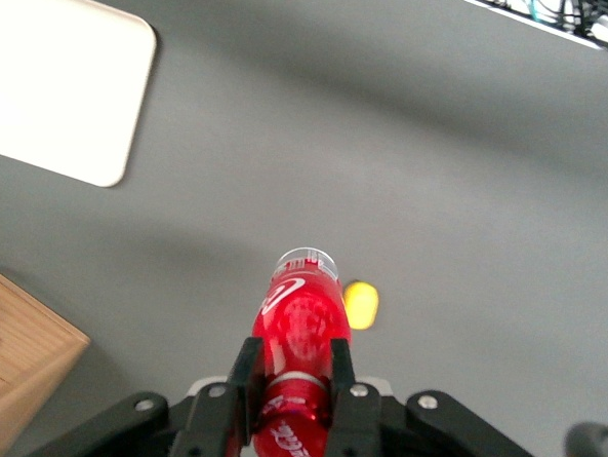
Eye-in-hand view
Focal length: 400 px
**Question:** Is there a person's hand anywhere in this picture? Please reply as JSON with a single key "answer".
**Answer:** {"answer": "no"}

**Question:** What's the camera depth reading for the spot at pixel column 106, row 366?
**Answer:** 0.699 m.

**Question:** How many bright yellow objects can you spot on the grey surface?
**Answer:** Just one

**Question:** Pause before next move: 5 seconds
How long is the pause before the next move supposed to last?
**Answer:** The pause should last 5 seconds.

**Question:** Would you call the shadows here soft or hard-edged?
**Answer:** Mostly soft

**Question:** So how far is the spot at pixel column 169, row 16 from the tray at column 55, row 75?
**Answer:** 0.200 m.

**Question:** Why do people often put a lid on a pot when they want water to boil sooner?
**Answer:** The lid traps heat and steam, so the water warms up faster.

